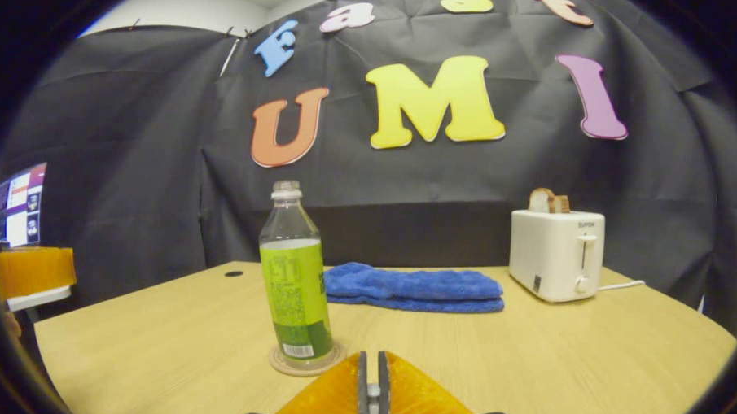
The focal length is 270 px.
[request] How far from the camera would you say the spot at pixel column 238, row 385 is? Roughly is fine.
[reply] Somewhere near 18 cm.
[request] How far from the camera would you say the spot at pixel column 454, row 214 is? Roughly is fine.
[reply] Somewhere near 59 cm.
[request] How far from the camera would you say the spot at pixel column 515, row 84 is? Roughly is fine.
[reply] Somewhere near 53 cm.
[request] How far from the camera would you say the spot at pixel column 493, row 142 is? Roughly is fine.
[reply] Somewhere near 56 cm.
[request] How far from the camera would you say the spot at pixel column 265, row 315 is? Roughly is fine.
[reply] Somewhere near 36 cm.
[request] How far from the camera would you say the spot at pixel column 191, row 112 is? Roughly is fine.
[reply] Somewhere near 91 cm.
